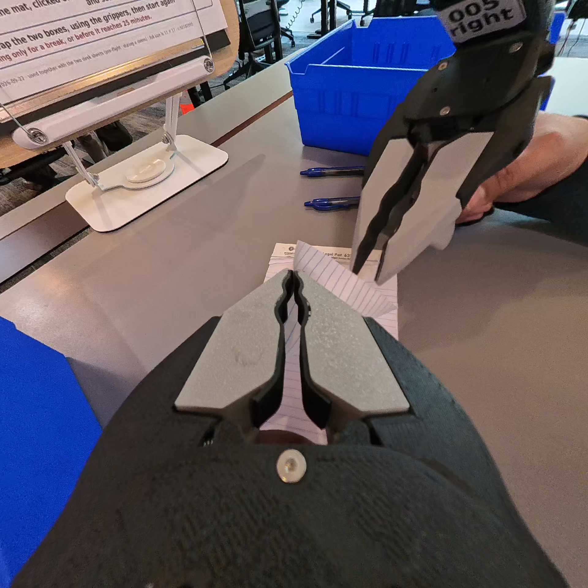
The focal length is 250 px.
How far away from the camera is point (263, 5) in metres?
2.227

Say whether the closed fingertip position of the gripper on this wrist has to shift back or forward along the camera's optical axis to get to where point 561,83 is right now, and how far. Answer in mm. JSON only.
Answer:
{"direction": "forward", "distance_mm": 263}

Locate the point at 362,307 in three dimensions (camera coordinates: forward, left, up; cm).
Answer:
(19.4, -5.4, -1.1)

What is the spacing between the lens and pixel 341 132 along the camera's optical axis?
349 millimetres

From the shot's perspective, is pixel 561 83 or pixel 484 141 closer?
pixel 484 141

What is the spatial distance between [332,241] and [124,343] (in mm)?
231

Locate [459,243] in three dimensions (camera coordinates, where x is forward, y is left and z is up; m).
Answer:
(0.252, -0.169, 0.051)

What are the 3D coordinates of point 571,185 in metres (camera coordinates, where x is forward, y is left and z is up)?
(0.202, -0.227, 0.089)

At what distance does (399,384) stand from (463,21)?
0.211 m

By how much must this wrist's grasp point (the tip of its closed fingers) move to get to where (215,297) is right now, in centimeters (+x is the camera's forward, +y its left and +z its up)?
(9.5, 7.9, -1.8)

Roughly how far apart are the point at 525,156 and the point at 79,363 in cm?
39.6

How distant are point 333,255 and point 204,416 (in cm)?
22.0

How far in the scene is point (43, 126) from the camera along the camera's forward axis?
214 millimetres

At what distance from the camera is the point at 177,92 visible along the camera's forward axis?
0.284 meters

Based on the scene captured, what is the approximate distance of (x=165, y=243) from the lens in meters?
0.301

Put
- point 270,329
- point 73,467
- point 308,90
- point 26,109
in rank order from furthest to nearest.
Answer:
point 308,90, point 26,109, point 73,467, point 270,329

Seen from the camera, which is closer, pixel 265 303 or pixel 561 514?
pixel 265 303

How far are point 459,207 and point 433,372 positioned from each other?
11.8 cm

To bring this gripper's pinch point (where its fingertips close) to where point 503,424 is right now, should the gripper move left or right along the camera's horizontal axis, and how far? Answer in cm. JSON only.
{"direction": "right", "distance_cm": 13.9}

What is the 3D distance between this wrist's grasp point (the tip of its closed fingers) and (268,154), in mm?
321

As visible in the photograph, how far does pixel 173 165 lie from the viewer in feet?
1.282

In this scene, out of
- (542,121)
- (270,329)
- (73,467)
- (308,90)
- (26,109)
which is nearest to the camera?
(270,329)

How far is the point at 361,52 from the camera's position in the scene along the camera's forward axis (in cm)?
42.0

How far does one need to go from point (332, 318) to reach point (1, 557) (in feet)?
0.436

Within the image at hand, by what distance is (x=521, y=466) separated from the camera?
15.1 cm

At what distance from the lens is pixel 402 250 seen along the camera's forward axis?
15.5cm
